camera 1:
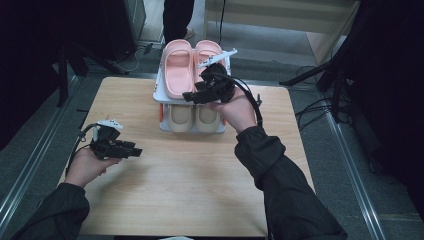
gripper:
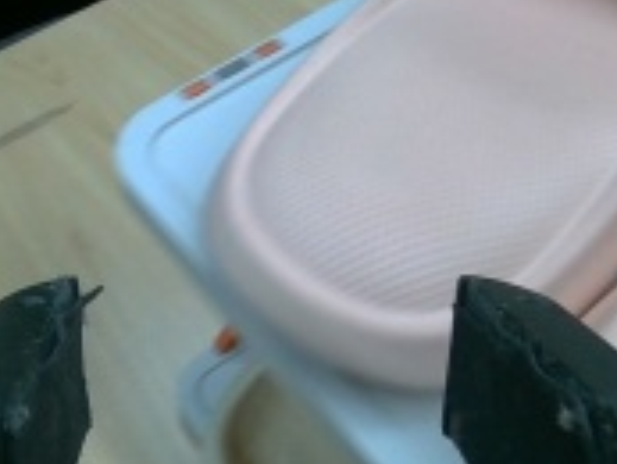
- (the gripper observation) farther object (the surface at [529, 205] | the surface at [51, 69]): surface at [51, 69]
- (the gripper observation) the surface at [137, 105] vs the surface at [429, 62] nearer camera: surface at [429, 62]
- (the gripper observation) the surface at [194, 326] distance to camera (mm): 379
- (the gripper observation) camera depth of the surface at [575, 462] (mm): 77
